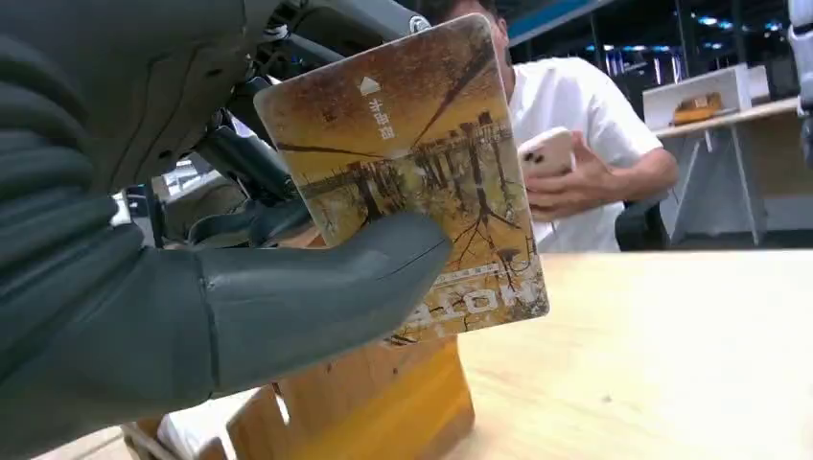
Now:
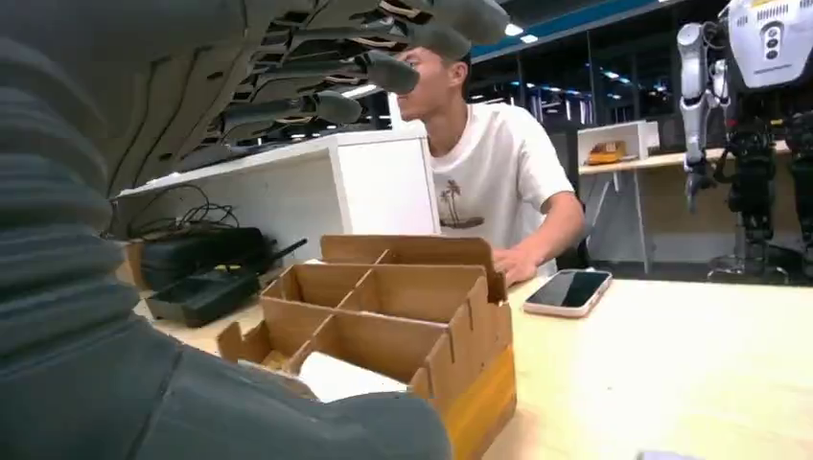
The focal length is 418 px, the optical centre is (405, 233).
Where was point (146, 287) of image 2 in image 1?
hidden
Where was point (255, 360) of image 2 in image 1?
hidden
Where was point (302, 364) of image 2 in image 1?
hidden
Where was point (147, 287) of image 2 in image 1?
hidden
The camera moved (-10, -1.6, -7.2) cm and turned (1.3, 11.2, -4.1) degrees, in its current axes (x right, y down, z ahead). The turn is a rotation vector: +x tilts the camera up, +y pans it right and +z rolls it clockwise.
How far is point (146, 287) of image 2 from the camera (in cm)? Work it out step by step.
Same point in image 1: hidden, so can't triangulate
Depth ≈ 84.4 cm
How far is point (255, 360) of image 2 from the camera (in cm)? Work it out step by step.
Same point in image 1: hidden, so can't triangulate
Depth ≈ 36.1 cm
